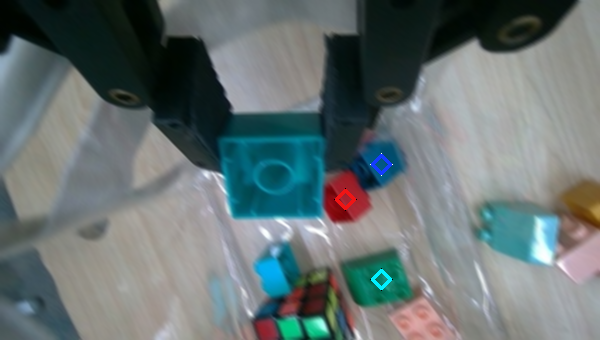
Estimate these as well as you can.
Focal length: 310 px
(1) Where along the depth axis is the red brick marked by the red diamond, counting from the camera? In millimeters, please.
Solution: 212 mm
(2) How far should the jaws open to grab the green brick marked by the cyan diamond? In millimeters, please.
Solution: 45 mm
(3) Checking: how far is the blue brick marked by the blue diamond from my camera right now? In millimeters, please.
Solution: 208 mm
